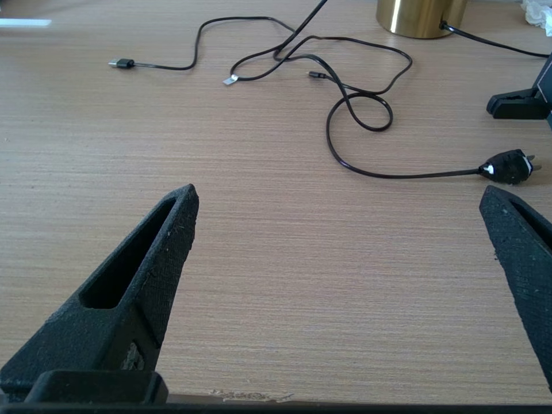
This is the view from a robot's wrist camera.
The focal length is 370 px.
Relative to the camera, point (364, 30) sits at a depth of 489 mm.
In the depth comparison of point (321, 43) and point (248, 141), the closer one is point (248, 141).
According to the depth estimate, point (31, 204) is 353 mm from the camera.
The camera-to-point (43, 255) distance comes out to 321 mm.
